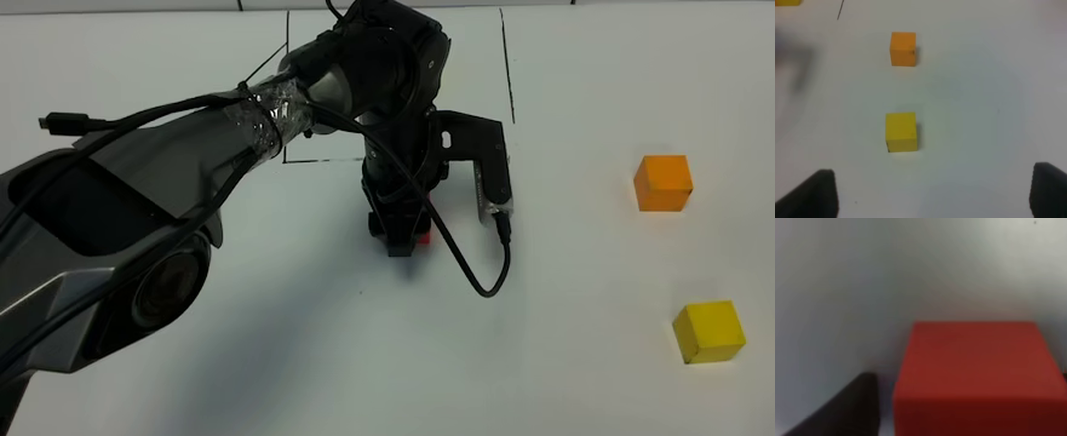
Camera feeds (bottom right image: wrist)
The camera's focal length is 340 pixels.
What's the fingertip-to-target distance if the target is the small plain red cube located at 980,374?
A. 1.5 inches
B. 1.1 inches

A

